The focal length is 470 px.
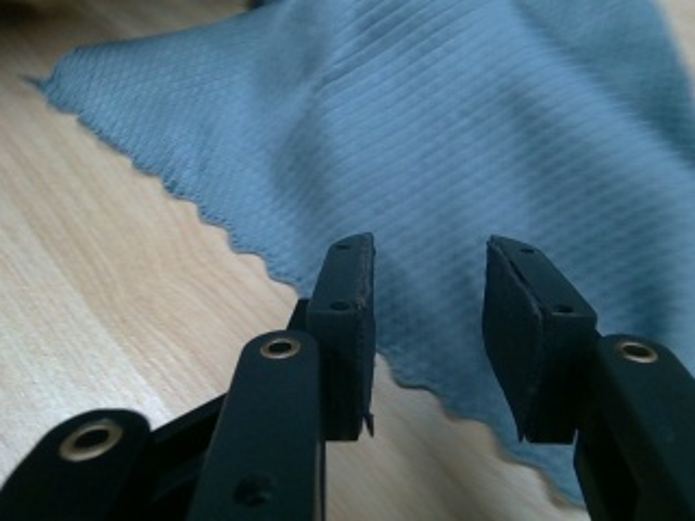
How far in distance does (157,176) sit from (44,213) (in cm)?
3.1

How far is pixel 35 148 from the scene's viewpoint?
0.153 m

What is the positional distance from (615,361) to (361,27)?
0.301 feet

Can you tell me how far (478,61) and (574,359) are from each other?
7.4 cm

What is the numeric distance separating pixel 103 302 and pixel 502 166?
0.103 m

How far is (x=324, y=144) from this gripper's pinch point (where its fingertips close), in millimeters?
43

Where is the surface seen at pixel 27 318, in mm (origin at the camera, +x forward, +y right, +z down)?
(124, -78, 14)

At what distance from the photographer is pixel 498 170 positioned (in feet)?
0.341

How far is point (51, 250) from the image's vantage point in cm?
13.3

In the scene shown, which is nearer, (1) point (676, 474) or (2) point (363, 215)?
(1) point (676, 474)

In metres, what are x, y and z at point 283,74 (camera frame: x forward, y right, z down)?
(0.146, -0.019, -0.057)

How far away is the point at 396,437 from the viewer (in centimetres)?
10.1

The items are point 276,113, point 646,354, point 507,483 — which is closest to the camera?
point 646,354

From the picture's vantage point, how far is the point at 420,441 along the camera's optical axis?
0.100m

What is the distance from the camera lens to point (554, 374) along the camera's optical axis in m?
0.067

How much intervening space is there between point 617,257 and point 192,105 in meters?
0.132

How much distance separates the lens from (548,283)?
7.4 cm

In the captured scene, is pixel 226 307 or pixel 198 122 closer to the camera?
pixel 226 307

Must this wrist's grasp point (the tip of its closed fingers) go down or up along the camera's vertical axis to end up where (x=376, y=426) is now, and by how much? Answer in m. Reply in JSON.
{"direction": "down", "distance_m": 0.030}

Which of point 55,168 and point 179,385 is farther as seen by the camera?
point 55,168

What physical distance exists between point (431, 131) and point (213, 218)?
2.54 inches

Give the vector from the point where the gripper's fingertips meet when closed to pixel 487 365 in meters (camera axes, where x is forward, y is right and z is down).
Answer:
(-0.009, 0.011, 0.017)

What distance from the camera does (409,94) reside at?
4.29 inches

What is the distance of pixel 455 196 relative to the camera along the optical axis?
4.10 inches

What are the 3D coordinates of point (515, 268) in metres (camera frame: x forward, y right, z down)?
(0.080, 0.029, 0.001)

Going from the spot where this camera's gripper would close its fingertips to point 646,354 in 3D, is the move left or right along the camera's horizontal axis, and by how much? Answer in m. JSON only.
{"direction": "right", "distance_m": 0.023}

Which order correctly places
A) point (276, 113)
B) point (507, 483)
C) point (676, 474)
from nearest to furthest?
point (676, 474) < point (507, 483) < point (276, 113)
